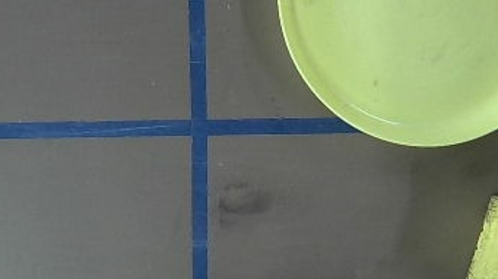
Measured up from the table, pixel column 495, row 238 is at 0.8 inches.
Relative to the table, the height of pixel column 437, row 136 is 0.6 inches.
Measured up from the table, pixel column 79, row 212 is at 0.0 inches.
